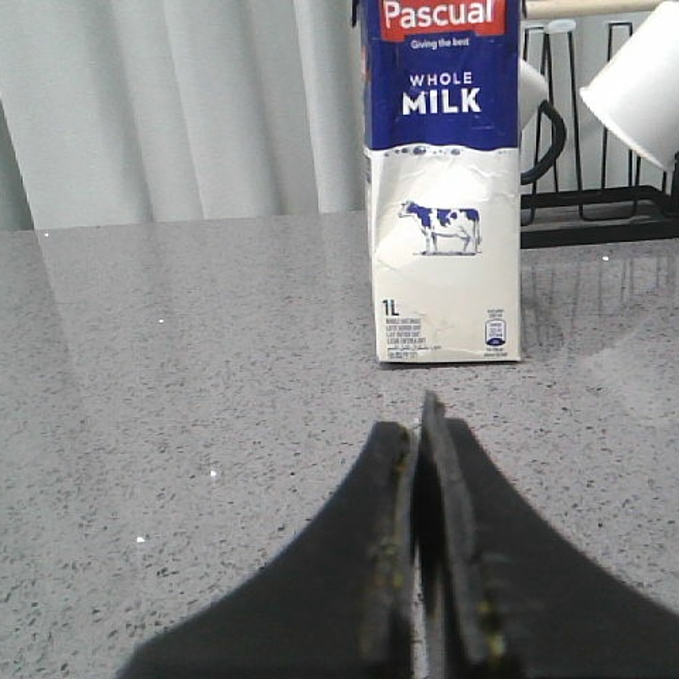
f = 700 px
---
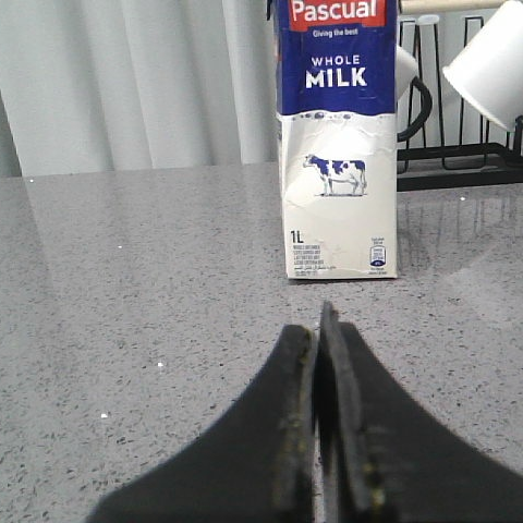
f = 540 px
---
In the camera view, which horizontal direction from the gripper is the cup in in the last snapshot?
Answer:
Right.
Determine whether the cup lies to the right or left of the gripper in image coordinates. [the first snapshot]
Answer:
Right.
